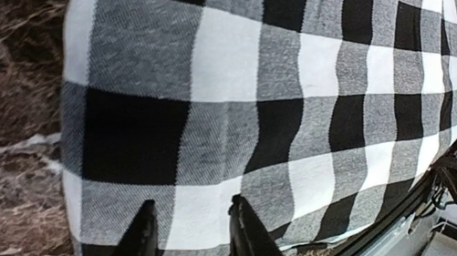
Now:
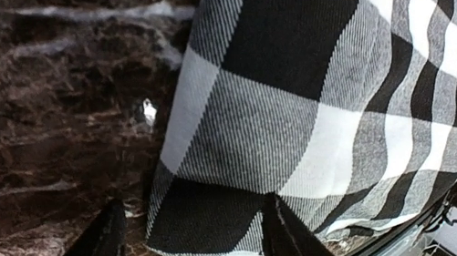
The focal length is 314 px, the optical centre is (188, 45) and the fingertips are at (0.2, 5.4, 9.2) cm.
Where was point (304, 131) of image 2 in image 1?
[165, 208]
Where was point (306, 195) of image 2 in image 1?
[195, 245]
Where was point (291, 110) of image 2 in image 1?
[146, 197]
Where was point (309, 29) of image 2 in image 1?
[151, 135]
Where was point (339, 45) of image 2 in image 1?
[185, 139]
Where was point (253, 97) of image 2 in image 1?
[112, 193]
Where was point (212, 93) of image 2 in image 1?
[81, 191]
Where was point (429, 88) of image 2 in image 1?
[355, 116]
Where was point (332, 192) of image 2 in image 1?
[223, 241]
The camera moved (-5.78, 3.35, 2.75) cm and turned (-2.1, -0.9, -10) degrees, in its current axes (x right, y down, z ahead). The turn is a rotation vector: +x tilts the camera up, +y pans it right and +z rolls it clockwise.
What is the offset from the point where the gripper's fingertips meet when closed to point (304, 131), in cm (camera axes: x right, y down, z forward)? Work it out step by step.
In image 1: (165, 208)
Lens distortion: too large to triangulate
Depth ~ 9.8 cm
Right of the camera ~ 3.9 cm
Down from the camera ~ 2.9 cm
Offset = (right, down, depth) - fingertips = (3.9, 2.9, 9.8) - (0.2, 5.4, 9.2) = (3.7, -2.5, 0.6) cm
If I closed now, would that point be between the fingertips? no
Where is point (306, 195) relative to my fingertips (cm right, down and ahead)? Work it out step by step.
In image 1: (195, 245)
Lens distortion: too large to triangulate
Depth ~ 10.7 cm
Right of the camera ~ 4.7 cm
Down from the camera ~ 5.9 cm
Offset = (right, down, depth) - fingertips = (4.7, 5.9, 10.7) - (0.2, 5.4, 9.2) = (4.5, 0.5, 1.5) cm
If I closed now, would that point be between the fingertips? maybe
